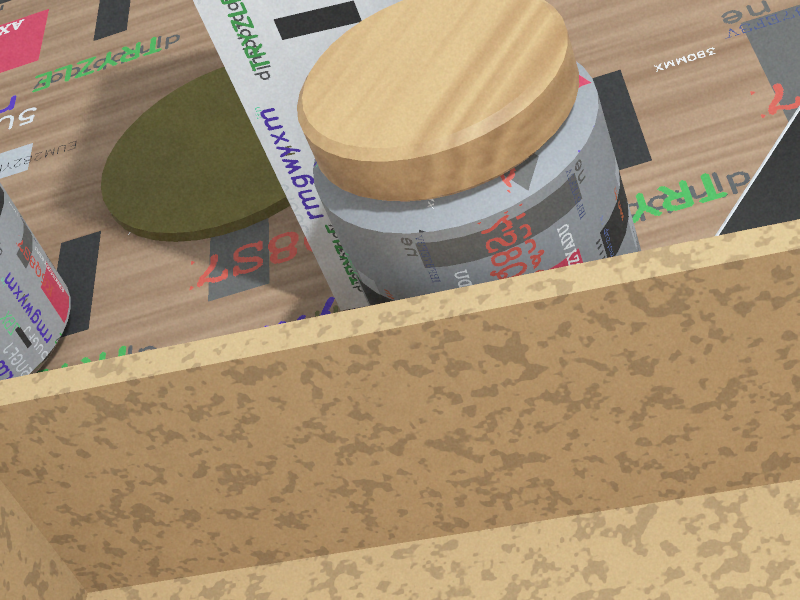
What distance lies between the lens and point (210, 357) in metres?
0.326

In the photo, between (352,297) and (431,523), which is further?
(352,297)

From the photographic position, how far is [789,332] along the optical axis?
30.9 cm

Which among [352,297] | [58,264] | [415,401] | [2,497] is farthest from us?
[58,264]

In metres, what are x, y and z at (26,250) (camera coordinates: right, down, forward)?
(-0.116, -0.015, 0.454)

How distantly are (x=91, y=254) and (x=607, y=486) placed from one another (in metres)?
0.229

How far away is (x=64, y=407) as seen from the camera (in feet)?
1.103

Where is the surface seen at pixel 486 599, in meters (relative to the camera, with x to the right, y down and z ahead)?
(0.020, 0.071, 0.345)

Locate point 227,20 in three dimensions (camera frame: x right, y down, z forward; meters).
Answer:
(-0.044, -0.071, 0.371)

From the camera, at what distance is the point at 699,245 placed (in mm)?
303

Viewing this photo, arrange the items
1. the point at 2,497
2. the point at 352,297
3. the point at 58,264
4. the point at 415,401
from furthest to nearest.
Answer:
1. the point at 58,264
2. the point at 352,297
3. the point at 2,497
4. the point at 415,401

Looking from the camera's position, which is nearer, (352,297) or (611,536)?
(611,536)

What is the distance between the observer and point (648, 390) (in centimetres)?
32.3

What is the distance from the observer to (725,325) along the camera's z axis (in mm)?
308

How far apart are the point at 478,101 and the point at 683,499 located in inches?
4.35

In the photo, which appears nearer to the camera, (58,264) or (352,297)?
(352,297)

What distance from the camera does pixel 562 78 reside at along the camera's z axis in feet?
1.022

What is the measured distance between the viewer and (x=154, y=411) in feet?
1.102

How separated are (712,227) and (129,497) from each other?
0.589 feet

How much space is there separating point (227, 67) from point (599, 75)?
15.3 cm

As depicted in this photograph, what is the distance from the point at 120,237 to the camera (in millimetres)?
506

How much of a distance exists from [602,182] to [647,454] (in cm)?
6.4
